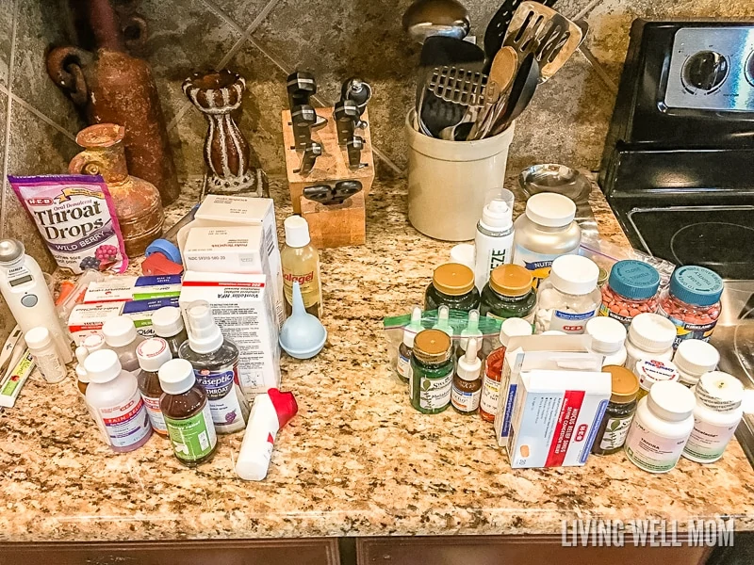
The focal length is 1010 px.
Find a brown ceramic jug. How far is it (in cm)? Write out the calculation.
Position in the image: (121, 185)
Opposite edges: (89, 127), (151, 242)
Size in pixels = √((151 - 89)² + (242 - 127)²) = 131 px
Real size ≈ 18.5 cm
Depth = focal length × real size / size in pixels = 1010 × 18.5 / 131 = 142.6 cm
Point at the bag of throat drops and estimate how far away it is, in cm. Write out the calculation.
Position in the image: (74, 220)
Opposite edges: (30, 176), (123, 270)
Size in pixels = √((123 - 30)² + (270 - 176)²) = 132 px
Real size ≈ 18.1 cm
Depth = focal length × real size / size in pixels = 1010 × 18.1 / 132 = 138.5 cm
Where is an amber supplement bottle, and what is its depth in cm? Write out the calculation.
Position in the image: (187, 413)
Opposite edges: (172, 359), (199, 463)
Size in pixels = √((199 - 172)² + (463 - 359)²) = 107 px
Real size ≈ 12.2 cm
Depth = focal length × real size / size in pixels = 1010 × 12.2 / 107 = 115.2 cm
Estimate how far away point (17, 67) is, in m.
1.34
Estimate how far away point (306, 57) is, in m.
1.51
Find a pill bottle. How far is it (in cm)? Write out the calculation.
Position in the image: (497, 366)
Opposite edges: (482, 418), (516, 318)
Size in pixels = √((516 - 482)² + (418 - 318)²) = 106 px
Real size ≈ 12.5 cm
Depth = focal length × real size / size in pixels = 1010 × 12.5 / 106 = 119.1 cm
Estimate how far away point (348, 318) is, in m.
1.38
